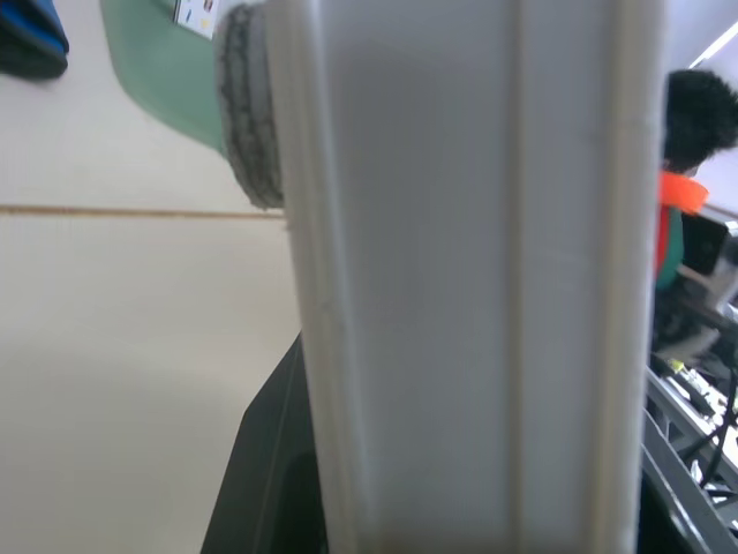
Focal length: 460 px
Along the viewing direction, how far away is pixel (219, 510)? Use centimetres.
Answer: 6.0
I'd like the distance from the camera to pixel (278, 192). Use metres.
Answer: 0.065
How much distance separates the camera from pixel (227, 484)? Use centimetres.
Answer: 6.2
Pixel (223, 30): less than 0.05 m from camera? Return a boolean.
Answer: False
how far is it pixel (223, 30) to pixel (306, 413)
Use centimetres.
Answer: 5.5
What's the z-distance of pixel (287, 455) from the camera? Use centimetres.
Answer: 6.2
